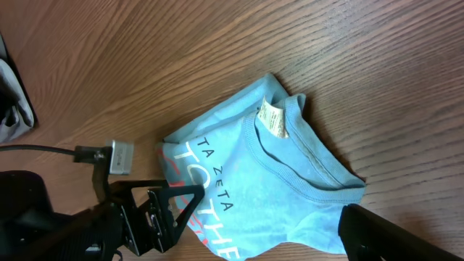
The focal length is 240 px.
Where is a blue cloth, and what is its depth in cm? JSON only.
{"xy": [280, 188], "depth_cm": 26.4}
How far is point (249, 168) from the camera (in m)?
0.268
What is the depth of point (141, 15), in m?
0.331
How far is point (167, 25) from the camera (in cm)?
31.4
